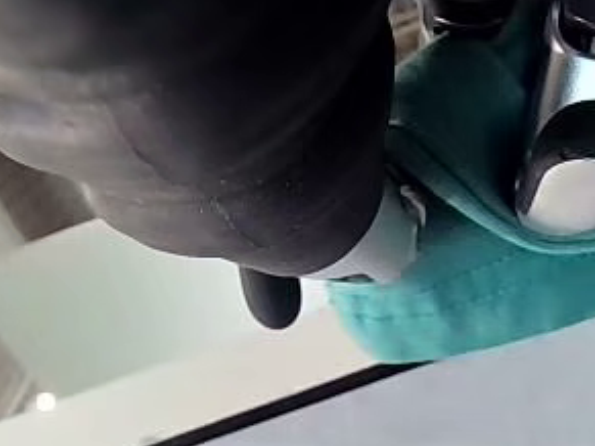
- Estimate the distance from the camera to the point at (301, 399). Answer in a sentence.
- The camera is 35 centimeters from the point at (301, 399).
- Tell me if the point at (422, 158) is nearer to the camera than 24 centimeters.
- yes
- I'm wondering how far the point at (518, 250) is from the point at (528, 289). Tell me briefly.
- Close to 1 centimeter.
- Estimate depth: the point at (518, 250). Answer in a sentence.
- I'd estimate 14 centimeters.
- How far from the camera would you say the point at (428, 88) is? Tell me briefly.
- Somewhere near 12 centimeters.
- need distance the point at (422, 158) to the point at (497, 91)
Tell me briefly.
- Roughly 2 centimeters in a straight line.
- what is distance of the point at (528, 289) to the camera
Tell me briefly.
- Looks like 14 centimeters.
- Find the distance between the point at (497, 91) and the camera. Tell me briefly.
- Approximately 12 centimeters.
